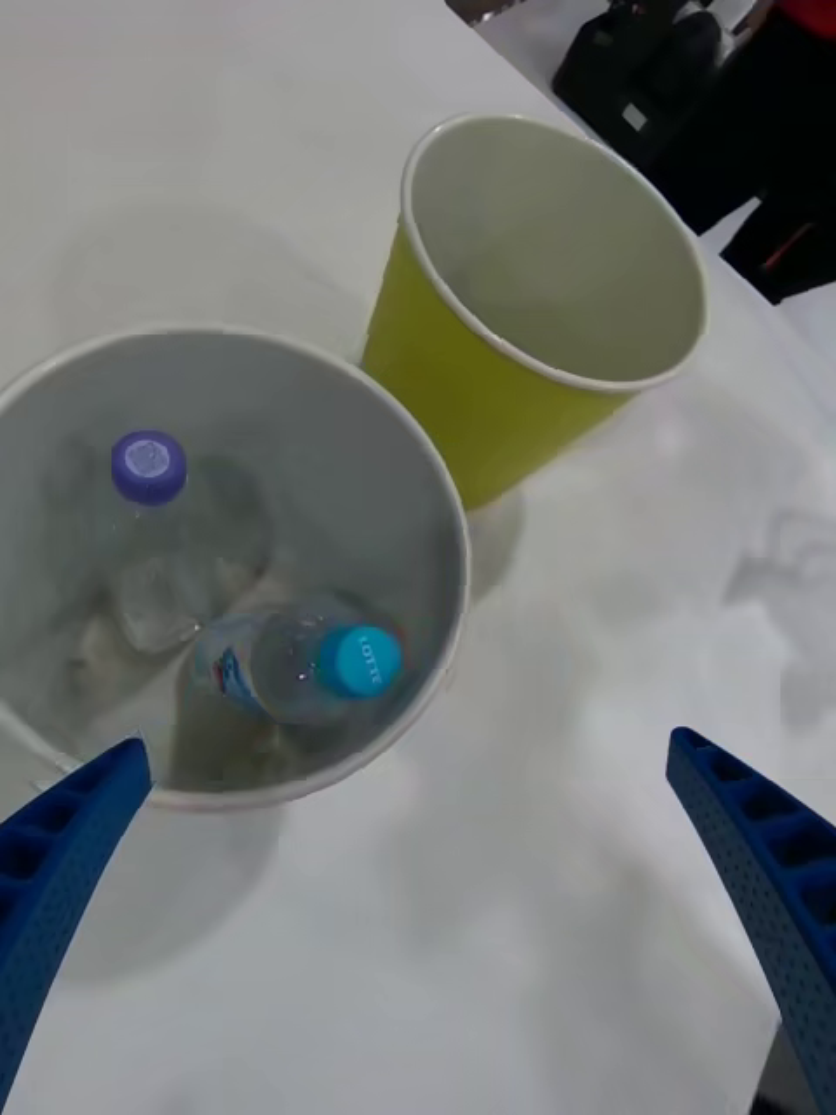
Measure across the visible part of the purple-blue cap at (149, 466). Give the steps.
Physical size ≈ 3.2 cm
Edges: (149, 431), (149, 506)
Apparent size = 506 − 431 = 75 px
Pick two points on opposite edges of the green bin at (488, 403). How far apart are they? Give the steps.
Physical size ≈ 18.8 cm
Edges: (415, 151), (609, 415)
Apparent size = √((609 − 415)² + (415 − 151)²) = 328 px
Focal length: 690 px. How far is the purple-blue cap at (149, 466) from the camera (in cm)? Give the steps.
Depth = focal length × physical size ÷ apparent size = 690 × 3.2 ÷ 75 = 29.4 cm
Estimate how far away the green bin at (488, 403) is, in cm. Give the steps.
Depth = focal length × physical size ÷ apparent size = 690 × 18.8 ÷ 328 = 39.5 cm
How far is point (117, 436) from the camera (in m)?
0.330
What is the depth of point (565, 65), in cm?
216.5
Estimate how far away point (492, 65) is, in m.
0.830
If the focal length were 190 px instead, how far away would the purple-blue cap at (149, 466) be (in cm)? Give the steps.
Depth = focal length × physical size ÷ apparent size = 190 × 3.2 ÷ 75 = 8.1 cm
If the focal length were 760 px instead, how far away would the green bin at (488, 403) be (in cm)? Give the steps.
Depth = focal length × physical size ÷ apparent size = 760 × 18.8 ÷ 328 = 43.6 cm
